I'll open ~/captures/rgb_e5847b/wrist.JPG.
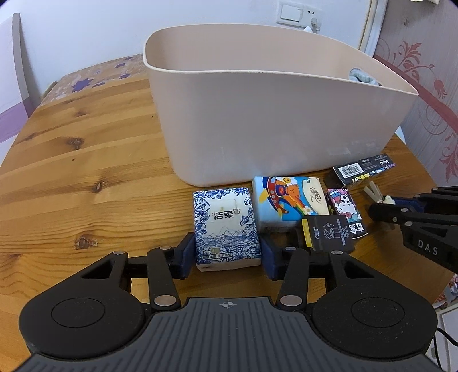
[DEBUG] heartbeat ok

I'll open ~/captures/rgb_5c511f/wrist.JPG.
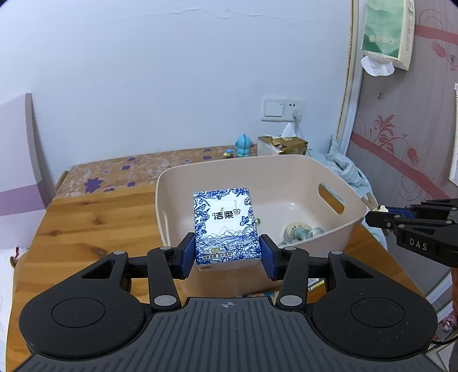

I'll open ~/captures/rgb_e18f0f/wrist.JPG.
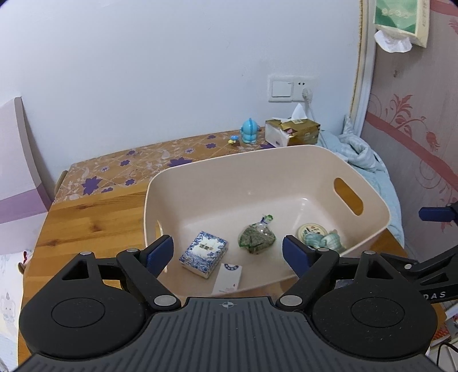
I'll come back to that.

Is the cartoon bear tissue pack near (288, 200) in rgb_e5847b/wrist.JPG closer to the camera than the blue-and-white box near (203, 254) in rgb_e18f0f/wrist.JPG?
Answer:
Yep
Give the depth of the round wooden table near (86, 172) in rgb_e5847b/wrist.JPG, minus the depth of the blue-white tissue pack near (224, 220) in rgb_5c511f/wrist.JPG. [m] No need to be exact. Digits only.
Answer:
0.06
